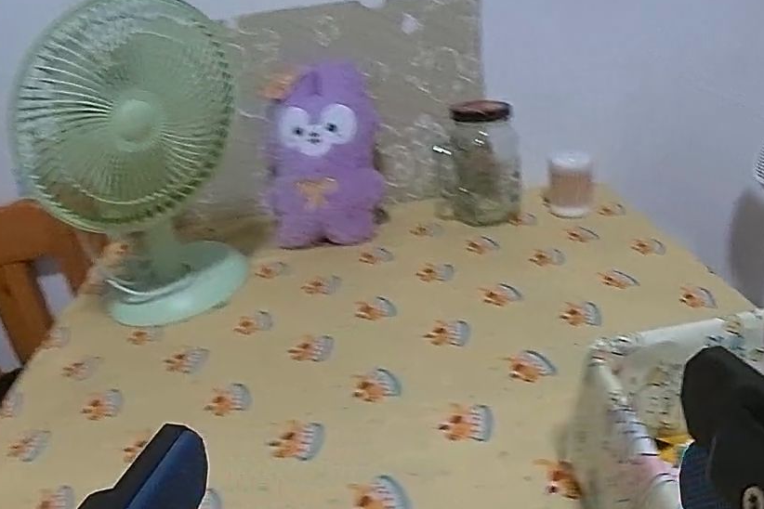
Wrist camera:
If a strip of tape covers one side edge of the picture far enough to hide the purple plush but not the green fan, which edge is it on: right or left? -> Right
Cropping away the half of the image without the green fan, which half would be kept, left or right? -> Left
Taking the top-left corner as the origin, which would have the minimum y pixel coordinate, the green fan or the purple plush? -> The green fan
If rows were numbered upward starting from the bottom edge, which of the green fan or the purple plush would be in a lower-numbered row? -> The purple plush
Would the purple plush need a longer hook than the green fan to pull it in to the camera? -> Yes
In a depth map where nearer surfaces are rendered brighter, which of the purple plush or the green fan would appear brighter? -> The green fan
